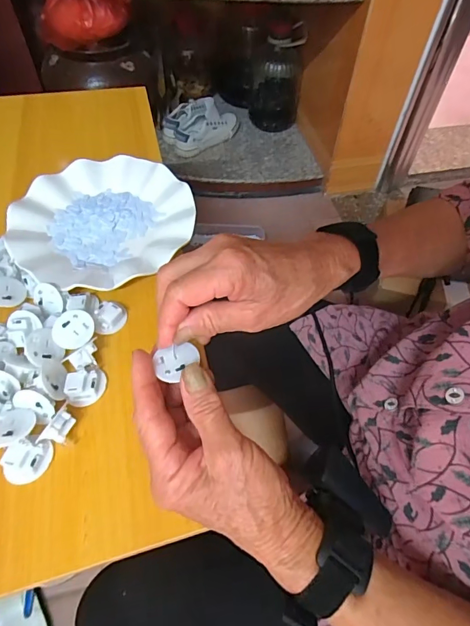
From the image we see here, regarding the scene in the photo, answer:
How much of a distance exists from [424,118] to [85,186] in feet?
3.279

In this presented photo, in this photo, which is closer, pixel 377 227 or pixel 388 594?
pixel 388 594

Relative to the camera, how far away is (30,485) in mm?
320

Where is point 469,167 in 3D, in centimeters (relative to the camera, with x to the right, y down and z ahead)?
(77.7, -48.7, 124.3)

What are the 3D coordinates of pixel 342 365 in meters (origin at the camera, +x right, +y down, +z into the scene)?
(0.125, 0.055, 0.470)

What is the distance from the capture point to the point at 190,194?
1.467 feet

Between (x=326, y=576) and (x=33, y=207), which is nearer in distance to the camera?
(x=326, y=576)

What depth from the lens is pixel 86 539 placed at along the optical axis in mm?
306

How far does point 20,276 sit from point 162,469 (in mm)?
244

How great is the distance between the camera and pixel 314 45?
1.056 metres

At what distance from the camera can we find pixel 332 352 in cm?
49.9

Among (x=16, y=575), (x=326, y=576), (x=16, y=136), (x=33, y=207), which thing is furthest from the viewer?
(x=16, y=136)

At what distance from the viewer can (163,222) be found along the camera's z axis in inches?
17.49

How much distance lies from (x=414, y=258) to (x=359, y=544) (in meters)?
0.217

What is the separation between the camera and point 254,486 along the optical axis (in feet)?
0.865

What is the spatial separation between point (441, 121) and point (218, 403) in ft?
5.254

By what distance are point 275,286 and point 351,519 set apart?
0.171 meters

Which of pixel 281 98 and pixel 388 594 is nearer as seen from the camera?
pixel 388 594

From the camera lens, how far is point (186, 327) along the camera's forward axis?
297 mm

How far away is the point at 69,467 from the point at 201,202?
3.364ft

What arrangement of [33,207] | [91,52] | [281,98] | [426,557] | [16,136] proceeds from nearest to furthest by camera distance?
1. [426,557]
2. [33,207]
3. [16,136]
4. [91,52]
5. [281,98]

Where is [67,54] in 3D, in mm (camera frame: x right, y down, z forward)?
(-419, -661, 986)

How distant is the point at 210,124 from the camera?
118.8 centimetres
